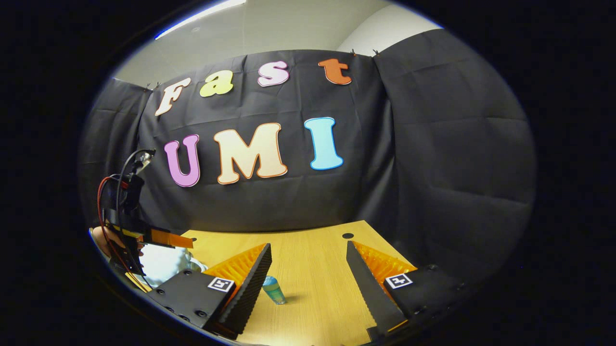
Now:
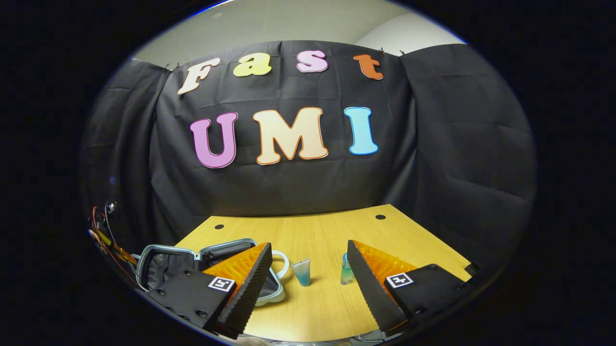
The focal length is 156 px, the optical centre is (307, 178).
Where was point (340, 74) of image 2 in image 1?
[302, 83]
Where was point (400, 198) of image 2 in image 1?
[378, 213]
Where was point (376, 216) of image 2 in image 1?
[343, 235]
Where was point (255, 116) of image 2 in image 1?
[215, 137]
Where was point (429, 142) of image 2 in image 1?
[408, 148]
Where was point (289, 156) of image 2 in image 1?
[248, 175]
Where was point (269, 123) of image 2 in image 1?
[228, 143]
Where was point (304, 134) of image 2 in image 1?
[262, 152]
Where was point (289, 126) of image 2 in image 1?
[247, 144]
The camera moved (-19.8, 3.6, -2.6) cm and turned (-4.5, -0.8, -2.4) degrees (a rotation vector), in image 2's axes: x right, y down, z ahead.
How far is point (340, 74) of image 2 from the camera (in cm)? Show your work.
Same point in image 1: (302, 83)
Lens distortion: too large to triangulate
Estimated depth ≈ 75.9 cm
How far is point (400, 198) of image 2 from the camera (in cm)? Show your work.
Same point in image 1: (378, 213)
Lens distortion: too large to triangulate
Estimated depth ≈ 94.6 cm
